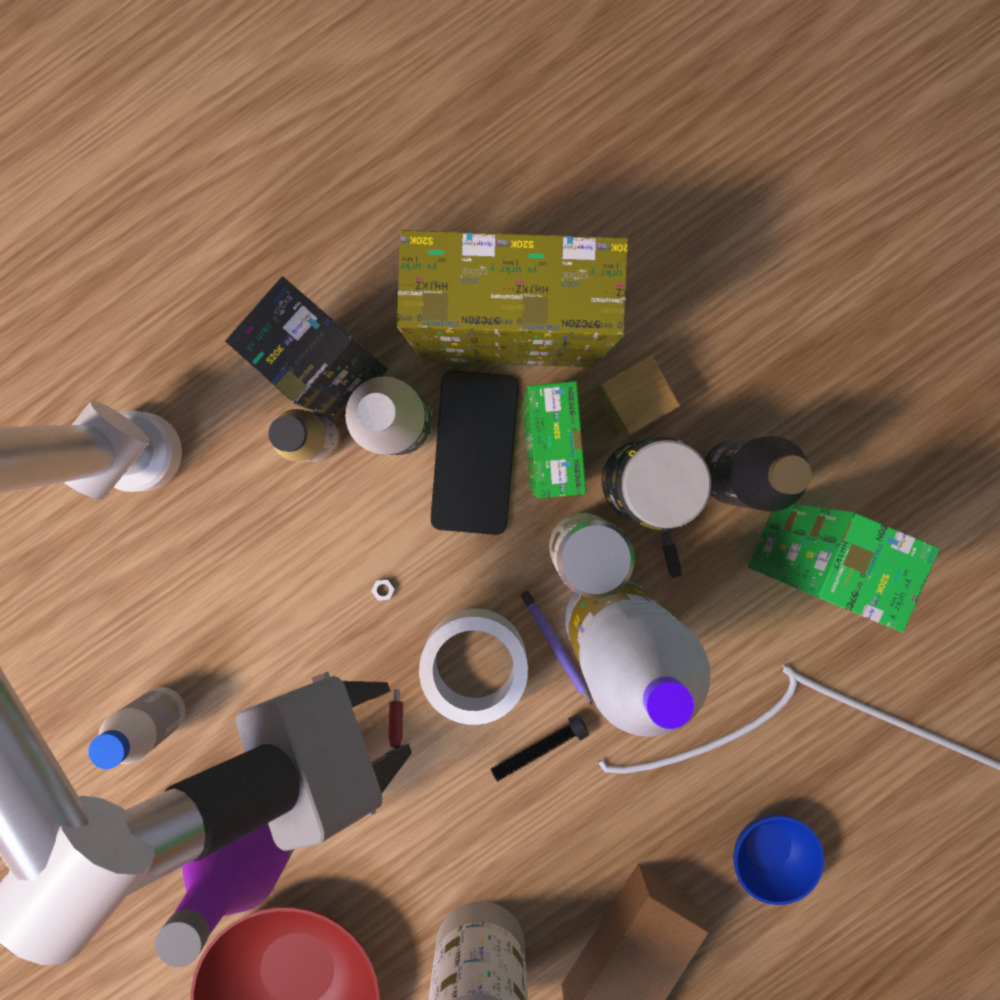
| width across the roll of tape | 10.0 centimeters |
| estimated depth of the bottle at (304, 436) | 74.8 centimeters |
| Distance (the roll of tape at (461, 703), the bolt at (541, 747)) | 9.0 centimeters |
